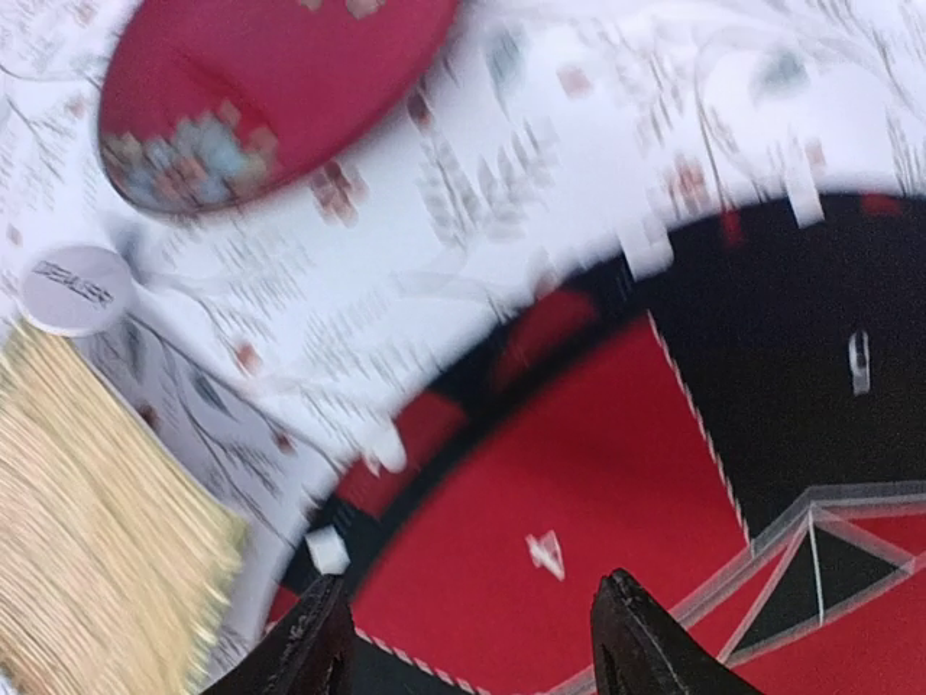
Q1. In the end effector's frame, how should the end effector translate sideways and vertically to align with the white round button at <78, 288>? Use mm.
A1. Left 148 mm and up 44 mm

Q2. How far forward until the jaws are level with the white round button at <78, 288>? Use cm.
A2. 8.1 cm

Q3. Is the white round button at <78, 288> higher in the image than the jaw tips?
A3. Yes

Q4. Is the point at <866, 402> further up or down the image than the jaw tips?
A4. Up

